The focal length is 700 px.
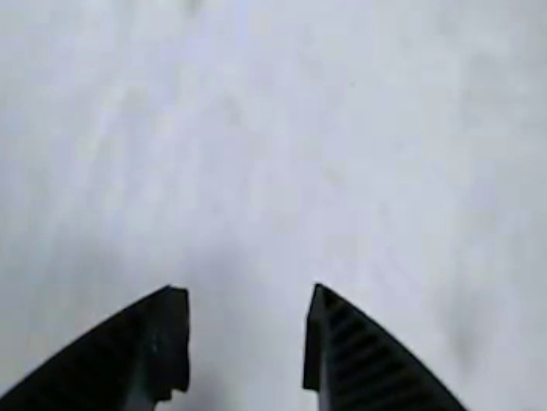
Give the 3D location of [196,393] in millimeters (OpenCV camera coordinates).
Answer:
(-17, 40, 150)

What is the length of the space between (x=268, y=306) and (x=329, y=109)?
1.95 inches

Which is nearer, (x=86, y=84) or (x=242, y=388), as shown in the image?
(x=242, y=388)

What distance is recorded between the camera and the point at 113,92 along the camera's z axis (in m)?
0.174

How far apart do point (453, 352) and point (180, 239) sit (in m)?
0.064

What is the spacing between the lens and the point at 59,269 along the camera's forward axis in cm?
16.1

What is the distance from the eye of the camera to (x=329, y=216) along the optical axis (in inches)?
6.31

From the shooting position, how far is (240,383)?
0.492ft

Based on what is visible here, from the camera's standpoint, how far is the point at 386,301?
154mm

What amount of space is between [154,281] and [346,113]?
0.060 m

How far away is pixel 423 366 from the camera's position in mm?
109

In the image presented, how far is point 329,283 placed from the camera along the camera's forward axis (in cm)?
15.6

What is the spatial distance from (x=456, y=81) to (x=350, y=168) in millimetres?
33

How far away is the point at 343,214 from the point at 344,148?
1.6cm

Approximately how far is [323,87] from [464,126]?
0.034 meters

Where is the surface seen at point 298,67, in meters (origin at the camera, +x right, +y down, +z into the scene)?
(0.006, -0.034, 0.173)

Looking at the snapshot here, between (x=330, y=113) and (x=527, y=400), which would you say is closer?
(x=527, y=400)

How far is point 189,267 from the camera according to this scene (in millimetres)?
159

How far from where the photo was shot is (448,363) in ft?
0.488

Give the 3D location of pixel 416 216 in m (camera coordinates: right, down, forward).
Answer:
(0.032, 0.002, 0.159)
